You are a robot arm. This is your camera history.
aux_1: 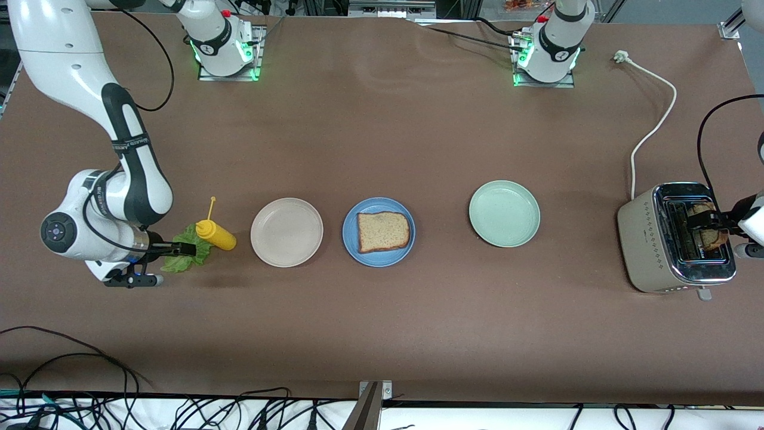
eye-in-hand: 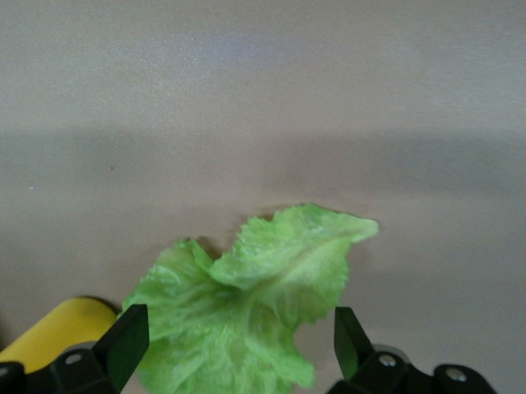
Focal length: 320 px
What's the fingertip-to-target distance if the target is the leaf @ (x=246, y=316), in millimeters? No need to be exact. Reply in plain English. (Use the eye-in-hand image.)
The leaf @ (x=246, y=316) is located 11 millimeters from the end effector's fingertips.

